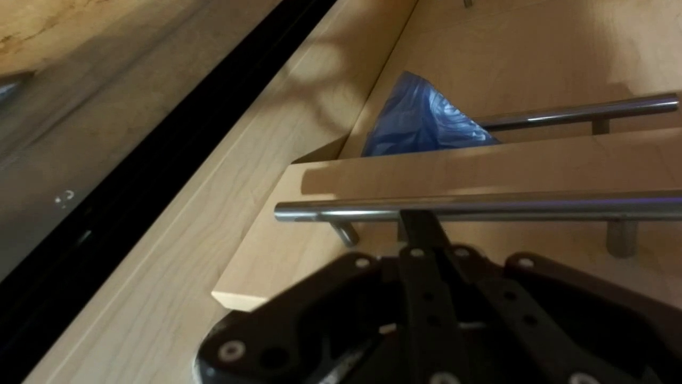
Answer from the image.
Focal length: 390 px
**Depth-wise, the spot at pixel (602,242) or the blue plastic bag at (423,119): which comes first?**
spot at pixel (602,242)

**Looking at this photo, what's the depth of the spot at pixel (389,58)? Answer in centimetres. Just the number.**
48.5

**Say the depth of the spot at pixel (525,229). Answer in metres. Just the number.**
0.189

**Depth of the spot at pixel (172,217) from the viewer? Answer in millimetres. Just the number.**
227

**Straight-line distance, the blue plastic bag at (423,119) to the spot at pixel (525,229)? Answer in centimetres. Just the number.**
10.4

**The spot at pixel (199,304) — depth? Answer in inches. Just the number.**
9.0

